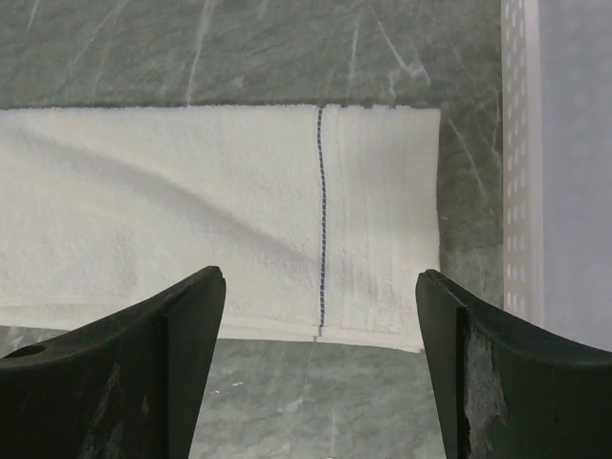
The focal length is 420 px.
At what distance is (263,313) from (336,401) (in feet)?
0.232

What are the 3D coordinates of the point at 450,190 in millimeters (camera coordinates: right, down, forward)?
(89, -24, 248)

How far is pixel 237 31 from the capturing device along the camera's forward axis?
0.292 metres

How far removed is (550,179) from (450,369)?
179 mm

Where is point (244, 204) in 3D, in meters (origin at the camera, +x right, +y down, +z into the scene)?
(-0.040, -0.017, 0.280)

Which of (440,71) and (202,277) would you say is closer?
(202,277)

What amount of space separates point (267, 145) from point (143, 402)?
0.210 m

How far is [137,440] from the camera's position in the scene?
0.289ft

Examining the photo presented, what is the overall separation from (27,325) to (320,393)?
220 millimetres

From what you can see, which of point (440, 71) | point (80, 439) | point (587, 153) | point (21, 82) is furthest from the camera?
point (21, 82)

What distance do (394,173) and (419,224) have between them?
0.035 metres

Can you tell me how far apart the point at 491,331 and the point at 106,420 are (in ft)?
0.248

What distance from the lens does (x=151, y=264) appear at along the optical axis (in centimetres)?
29.3

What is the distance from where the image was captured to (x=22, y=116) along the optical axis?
33.0cm

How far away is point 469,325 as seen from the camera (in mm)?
88

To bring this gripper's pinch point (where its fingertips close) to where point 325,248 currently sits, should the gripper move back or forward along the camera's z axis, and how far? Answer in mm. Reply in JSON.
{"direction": "forward", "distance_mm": 114}

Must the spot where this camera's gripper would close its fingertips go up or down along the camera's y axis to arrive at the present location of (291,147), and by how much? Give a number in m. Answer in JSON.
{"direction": "up", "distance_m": 0.072}

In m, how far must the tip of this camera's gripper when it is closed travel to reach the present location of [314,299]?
0.116

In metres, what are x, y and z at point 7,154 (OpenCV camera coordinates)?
(-0.228, -0.057, 0.331)

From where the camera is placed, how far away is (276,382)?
264 mm

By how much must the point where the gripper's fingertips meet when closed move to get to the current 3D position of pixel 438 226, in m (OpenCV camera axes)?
(0.076, -0.020, 0.098)

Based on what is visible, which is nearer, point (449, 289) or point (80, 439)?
point (80, 439)

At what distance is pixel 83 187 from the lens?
311mm

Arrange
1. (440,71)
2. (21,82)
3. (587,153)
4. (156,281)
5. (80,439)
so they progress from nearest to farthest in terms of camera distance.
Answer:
1. (80,439)
2. (587,153)
3. (440,71)
4. (156,281)
5. (21,82)

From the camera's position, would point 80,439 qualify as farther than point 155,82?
No

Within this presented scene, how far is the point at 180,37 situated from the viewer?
11.92 inches

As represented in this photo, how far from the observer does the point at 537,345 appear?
2.93 inches
